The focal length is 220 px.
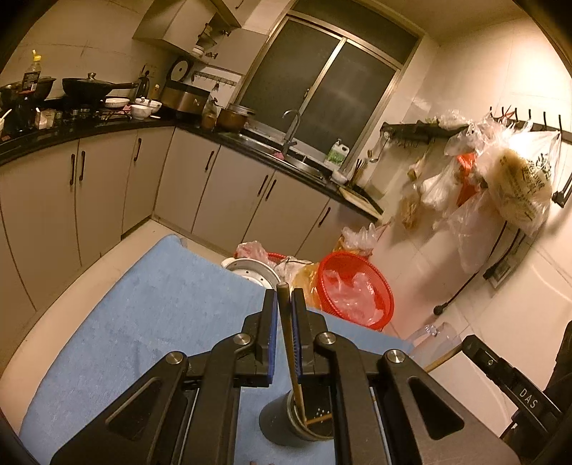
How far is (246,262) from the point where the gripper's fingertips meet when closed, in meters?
0.683

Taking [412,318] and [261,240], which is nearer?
[412,318]

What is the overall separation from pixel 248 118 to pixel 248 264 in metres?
1.442

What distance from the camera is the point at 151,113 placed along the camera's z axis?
3.180ft

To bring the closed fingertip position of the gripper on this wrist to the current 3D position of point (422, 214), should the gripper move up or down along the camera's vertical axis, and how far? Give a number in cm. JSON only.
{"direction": "up", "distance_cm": 14.5}

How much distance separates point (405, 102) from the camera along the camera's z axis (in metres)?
1.397

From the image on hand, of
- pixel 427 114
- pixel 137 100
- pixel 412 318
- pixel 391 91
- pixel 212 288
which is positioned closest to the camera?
pixel 212 288

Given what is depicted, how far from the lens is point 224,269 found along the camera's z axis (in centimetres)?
43.3

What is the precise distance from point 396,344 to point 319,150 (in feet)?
5.486

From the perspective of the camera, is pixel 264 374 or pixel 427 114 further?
pixel 427 114

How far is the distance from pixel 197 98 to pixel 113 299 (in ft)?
4.302

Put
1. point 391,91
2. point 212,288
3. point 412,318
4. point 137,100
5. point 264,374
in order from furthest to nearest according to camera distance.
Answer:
point 391,91 → point 137,100 → point 412,318 → point 212,288 → point 264,374

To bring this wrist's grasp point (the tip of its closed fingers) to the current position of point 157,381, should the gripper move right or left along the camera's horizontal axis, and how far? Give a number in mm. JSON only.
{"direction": "left", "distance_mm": 40}

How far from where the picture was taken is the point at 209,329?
0.305 m

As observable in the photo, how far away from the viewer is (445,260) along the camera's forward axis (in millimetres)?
658

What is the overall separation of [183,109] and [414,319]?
5.291ft

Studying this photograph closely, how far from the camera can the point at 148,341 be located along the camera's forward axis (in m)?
0.233

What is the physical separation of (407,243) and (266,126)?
1.453 metres

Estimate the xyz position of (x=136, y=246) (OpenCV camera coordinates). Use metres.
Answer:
(-0.982, 0.053, 1.216)

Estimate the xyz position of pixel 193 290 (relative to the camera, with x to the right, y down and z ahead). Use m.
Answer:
(-0.157, 0.091, 0.351)

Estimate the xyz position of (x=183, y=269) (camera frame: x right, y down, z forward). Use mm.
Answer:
(-186, 58, 375)

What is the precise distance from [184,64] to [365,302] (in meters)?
2.031

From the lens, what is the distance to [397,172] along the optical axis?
1273 millimetres

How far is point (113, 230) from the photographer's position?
102.2 centimetres

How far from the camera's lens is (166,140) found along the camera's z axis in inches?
45.32

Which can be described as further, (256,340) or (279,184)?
(279,184)

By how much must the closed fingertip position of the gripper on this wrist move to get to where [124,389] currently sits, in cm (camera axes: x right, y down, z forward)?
(-19.0, 14.4, 3.0)
